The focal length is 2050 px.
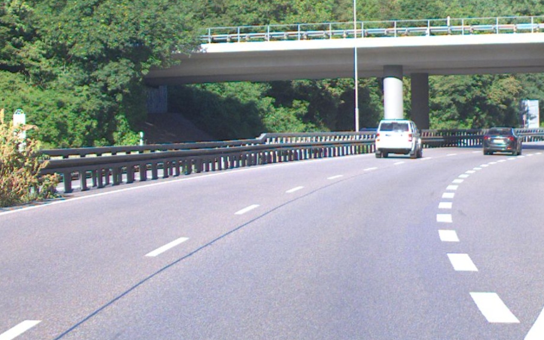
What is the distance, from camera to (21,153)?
35925 millimetres

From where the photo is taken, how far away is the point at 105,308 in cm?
1524

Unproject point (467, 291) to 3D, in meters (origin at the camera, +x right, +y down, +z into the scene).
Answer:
(1.68, 1.04, 17.64)

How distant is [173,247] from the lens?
72.6ft

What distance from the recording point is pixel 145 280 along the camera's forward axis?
1785 cm

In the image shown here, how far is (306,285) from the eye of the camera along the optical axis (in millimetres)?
17609

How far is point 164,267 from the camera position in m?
19.5

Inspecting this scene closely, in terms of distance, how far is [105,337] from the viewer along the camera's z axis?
43.9 ft

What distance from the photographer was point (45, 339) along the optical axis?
520 inches

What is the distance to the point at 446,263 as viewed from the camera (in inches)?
820
